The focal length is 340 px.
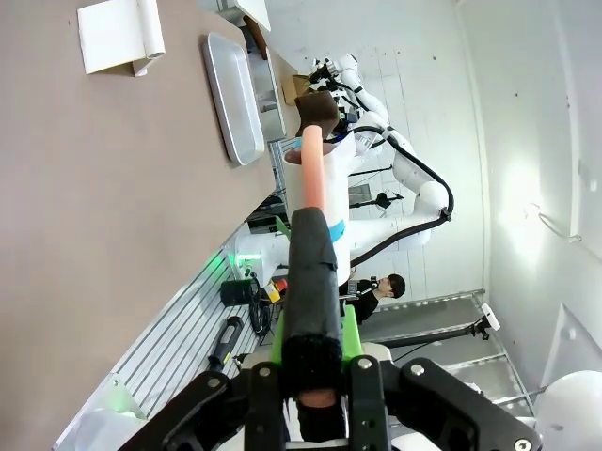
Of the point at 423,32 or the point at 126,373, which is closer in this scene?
the point at 126,373

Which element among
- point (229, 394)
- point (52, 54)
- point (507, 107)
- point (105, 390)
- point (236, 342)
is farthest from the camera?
point (507, 107)

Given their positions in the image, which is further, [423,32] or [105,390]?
[423,32]

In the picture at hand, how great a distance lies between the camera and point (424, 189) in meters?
1.032

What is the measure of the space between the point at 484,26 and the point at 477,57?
0.465 m

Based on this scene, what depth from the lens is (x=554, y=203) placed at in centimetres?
210.3

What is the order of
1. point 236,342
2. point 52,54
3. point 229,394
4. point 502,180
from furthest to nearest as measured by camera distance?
point 502,180
point 236,342
point 52,54
point 229,394

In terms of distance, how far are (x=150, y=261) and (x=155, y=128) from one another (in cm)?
22.3

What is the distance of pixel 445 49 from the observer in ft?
10.678

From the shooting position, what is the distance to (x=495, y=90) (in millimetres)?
2721

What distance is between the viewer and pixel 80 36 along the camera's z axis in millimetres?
315

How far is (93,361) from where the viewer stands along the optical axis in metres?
0.319

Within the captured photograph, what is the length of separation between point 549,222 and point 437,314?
2.291m

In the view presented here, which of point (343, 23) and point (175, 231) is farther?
point (343, 23)

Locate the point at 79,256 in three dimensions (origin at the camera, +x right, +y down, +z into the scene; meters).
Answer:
(-0.258, 0.016, 0.325)

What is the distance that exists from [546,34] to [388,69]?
2.171 m

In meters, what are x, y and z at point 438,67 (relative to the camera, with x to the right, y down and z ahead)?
(1.511, -2.024, 3.357)

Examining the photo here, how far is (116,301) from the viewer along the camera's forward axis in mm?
378

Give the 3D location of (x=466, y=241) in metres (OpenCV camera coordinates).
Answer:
(2.015, -0.013, 4.003)

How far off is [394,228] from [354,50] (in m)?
3.383

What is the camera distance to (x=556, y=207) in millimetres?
2084

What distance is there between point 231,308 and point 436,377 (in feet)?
3.260

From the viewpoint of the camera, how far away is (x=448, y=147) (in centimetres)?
365.6
